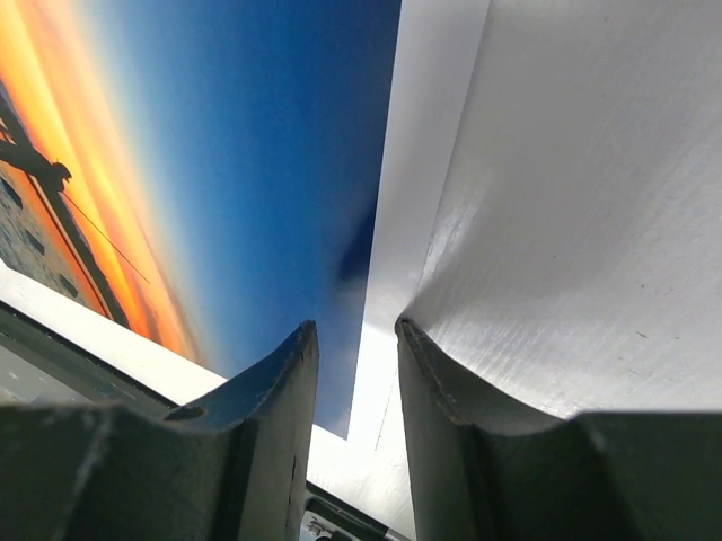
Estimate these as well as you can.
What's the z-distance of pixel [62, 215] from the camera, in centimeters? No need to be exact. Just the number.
22
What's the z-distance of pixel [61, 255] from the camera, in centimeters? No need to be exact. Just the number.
25
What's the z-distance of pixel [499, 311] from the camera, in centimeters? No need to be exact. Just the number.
14
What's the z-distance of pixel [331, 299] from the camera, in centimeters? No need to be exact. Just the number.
16
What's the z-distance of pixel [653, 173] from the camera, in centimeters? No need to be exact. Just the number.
9
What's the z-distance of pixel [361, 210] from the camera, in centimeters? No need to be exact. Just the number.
13
